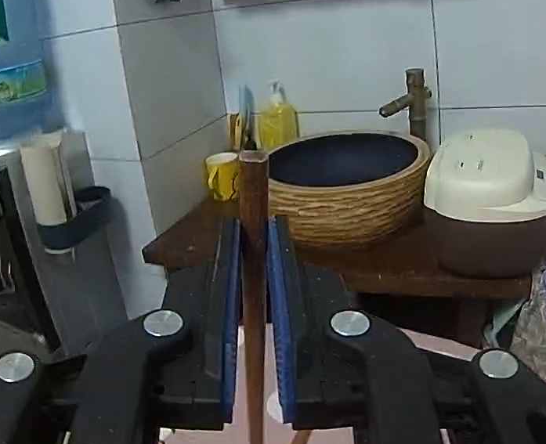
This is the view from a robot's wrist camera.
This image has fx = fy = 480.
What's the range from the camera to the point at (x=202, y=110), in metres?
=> 1.232
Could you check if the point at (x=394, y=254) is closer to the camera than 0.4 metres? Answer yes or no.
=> no
